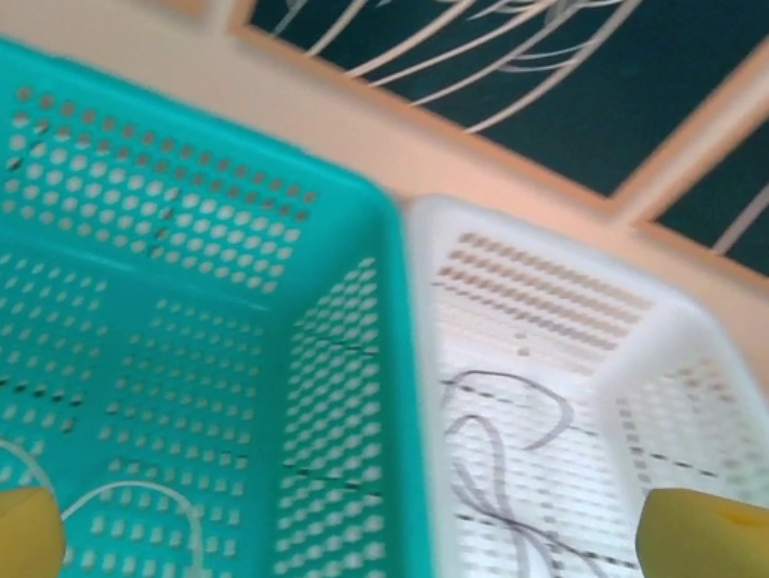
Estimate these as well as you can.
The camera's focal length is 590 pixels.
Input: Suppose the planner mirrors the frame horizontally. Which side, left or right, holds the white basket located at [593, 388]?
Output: left
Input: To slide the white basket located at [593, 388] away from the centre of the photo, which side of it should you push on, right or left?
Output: left
